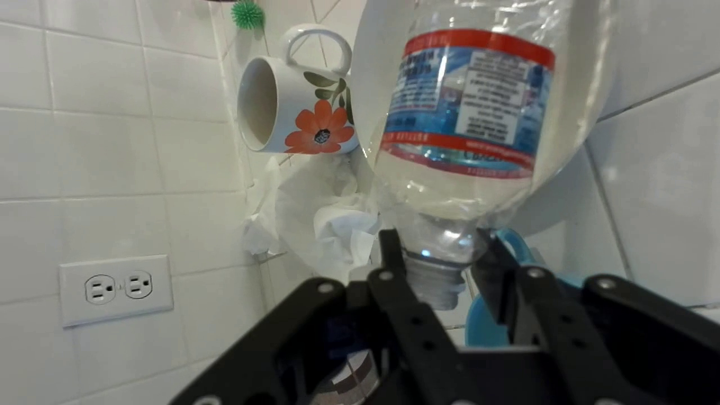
i need the depth for the blue label located at (467, 107)
[A] 0.136 meters [B] 0.628 meters [C] 1.348 meters [D] 0.293 meters
A
What distance separates the spot at (484, 329) from the camera?
[A] 0.155 meters [B] 0.091 meters [C] 0.054 meters [D] 0.263 meters
D
Is the spot at (452, 320) out past 0.2 meters from the camera?
[A] Yes [B] No
A
Range to the spot at (129, 106)?
[A] 1.062 meters [B] 0.554 meters
B
Please tell me the depth of the spot at (474, 204) as seen from the camera.
[A] 0.088 meters [B] 0.231 meters [C] 0.142 meters
C
So how far away from us is the spot at (97, 225) in this picture?
[A] 0.846 meters [B] 0.485 meters [C] 0.278 meters
B
How far away does the spot at (342, 26) sit from the point where this was shot?
[A] 3.640 meters [B] 0.414 meters [C] 1.764 meters [D] 0.855 meters
B
Is the separation between the spot at (133, 187) and the camera under 0.8 meters?
[A] No [B] Yes
B
